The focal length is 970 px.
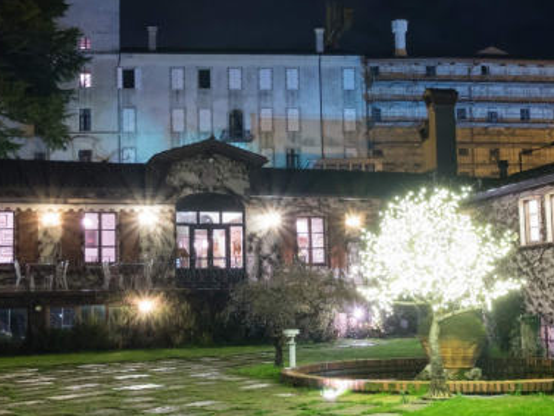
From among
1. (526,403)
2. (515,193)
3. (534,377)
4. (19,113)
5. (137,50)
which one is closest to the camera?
(526,403)

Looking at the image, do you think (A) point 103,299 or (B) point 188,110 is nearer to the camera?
(A) point 103,299

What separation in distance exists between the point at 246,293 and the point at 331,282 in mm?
2593

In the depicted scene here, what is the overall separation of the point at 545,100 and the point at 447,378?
198 ft

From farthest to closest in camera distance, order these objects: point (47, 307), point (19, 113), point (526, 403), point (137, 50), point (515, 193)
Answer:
point (137, 50), point (19, 113), point (47, 307), point (515, 193), point (526, 403)

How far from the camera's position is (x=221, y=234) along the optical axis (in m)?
32.5

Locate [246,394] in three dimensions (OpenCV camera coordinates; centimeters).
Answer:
(-47, 291, 1540)

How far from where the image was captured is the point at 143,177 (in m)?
32.0

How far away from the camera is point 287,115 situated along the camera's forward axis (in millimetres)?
64643

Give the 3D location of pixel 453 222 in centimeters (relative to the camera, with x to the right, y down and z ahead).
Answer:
(296, 25, 1619)

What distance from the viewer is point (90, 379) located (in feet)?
62.4

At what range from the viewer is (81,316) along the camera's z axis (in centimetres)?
2962

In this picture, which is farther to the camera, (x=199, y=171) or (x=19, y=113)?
(x=19, y=113)

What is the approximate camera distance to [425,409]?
12.9 metres

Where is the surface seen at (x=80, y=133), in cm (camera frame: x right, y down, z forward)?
(-1278, -490, 6386)

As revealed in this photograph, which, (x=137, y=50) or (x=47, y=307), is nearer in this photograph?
(x=47, y=307)

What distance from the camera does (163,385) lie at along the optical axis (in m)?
17.3

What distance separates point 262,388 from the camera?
16225 millimetres

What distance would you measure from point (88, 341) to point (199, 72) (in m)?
38.3

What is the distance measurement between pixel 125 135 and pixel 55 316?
3369 cm

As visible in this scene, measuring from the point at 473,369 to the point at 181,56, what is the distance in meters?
49.3

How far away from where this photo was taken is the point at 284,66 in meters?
64.6

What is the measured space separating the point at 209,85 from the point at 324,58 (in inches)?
310
